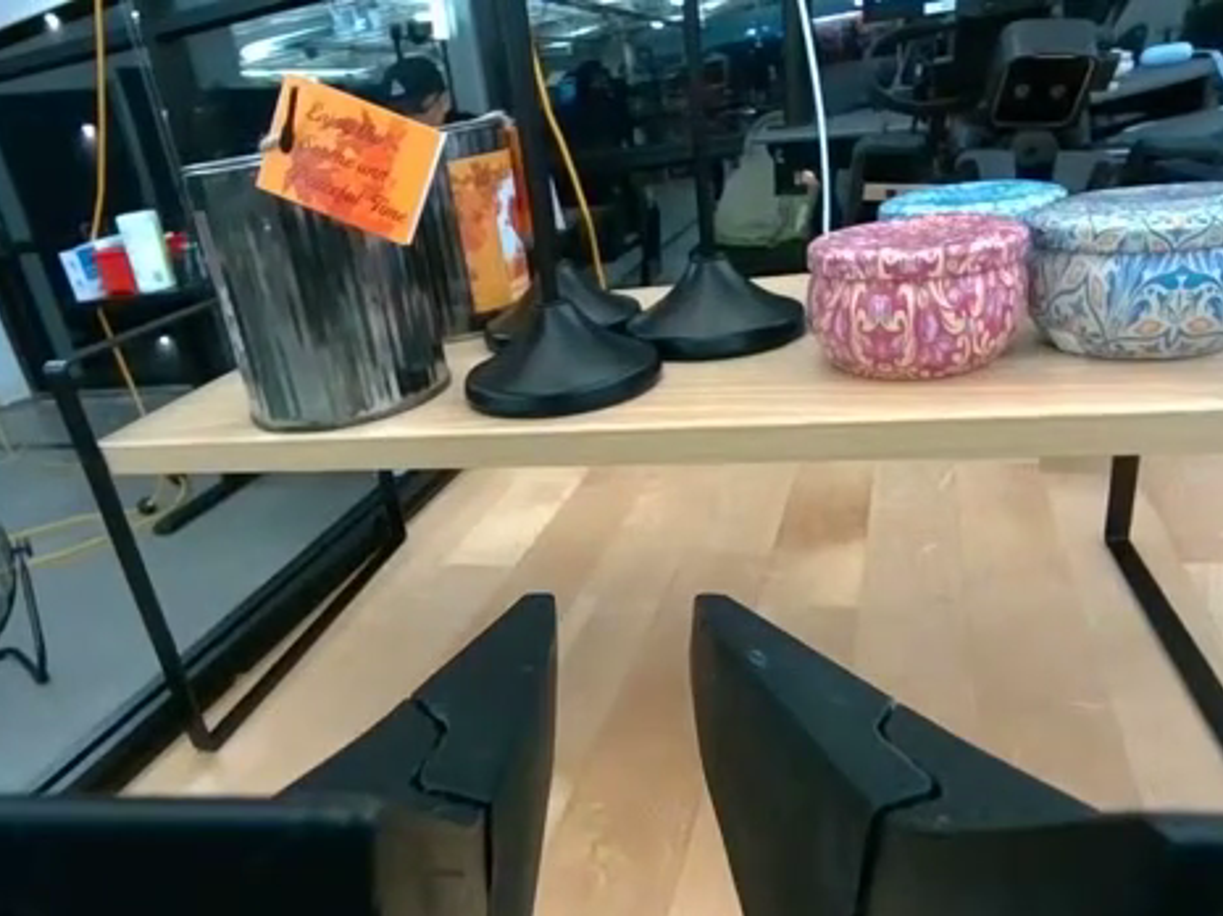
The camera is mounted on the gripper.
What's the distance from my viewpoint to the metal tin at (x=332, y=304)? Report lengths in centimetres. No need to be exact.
The estimated depth of the metal tin at (x=332, y=304) from the camera is 29 centimetres.
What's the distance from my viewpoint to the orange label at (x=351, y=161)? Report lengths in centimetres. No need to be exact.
The estimated depth of the orange label at (x=351, y=161) from the camera is 26 centimetres.
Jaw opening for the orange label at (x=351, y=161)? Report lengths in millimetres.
Edge to edge, the orange label at (x=351, y=161) spans 48 millimetres.
